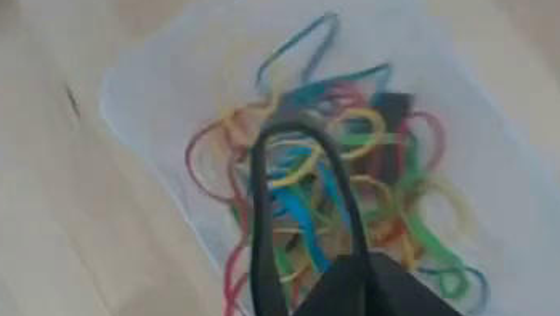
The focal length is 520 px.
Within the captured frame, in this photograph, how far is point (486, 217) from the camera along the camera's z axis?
0.276m

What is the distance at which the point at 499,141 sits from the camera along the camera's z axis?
0.284m

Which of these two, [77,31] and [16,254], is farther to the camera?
[77,31]

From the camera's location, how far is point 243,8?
31.8 centimetres

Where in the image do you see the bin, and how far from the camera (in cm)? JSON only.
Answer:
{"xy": [531, 291], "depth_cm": 26.6}

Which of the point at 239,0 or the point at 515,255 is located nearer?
the point at 515,255

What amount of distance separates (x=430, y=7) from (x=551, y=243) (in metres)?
0.147

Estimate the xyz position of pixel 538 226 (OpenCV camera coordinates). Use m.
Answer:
(0.138, 0.037, 0.272)

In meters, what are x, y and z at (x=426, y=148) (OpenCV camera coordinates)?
(0.081, -0.005, 0.288)

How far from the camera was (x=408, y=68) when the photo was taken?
299 mm

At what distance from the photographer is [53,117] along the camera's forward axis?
0.318 meters

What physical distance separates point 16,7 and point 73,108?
0.078 m

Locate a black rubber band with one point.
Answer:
(302,202)

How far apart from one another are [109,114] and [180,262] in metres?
0.097

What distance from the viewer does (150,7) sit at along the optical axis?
326 mm

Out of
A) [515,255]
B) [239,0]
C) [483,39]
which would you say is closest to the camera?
[515,255]

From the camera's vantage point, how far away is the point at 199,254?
0.952ft

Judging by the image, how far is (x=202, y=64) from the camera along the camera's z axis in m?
0.314

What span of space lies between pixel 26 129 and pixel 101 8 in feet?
0.282
